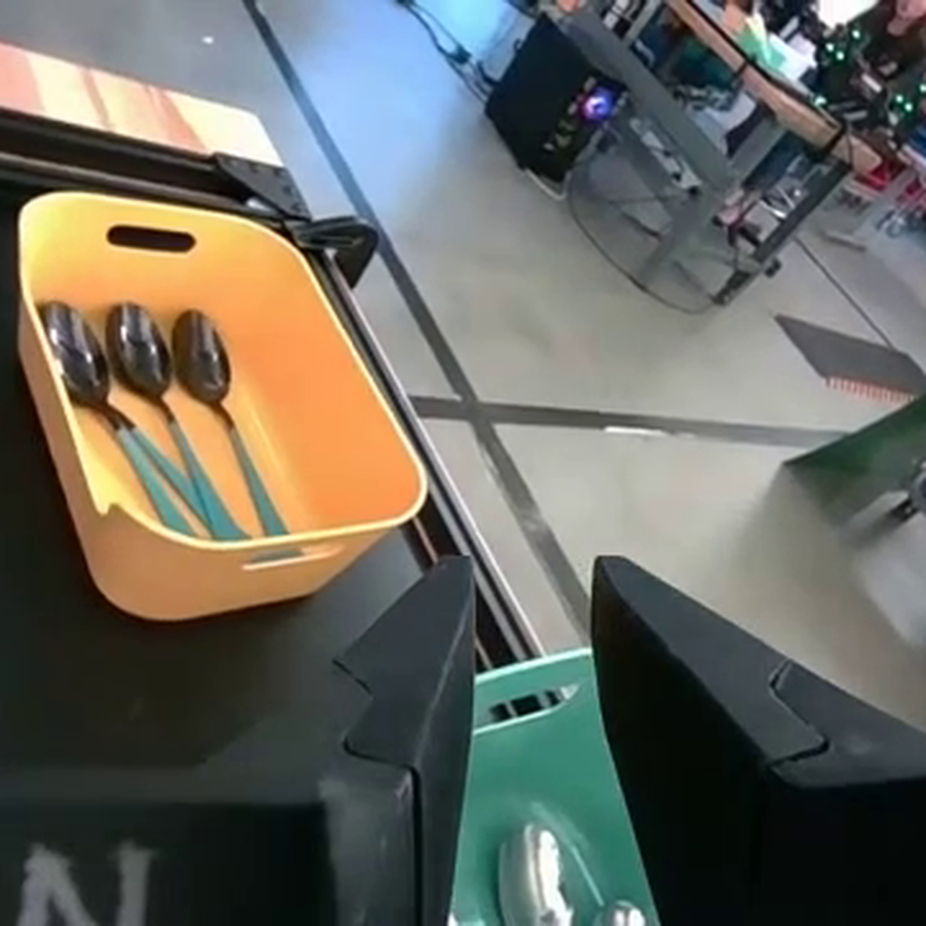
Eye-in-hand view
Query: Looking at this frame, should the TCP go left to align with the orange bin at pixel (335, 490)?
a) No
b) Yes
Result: b)
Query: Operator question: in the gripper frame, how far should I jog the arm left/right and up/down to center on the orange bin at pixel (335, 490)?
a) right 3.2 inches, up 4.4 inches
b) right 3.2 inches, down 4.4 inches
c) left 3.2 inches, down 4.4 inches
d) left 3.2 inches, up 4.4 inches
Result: c)
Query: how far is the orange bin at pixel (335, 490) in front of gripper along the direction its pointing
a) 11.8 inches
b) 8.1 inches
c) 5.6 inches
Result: a)
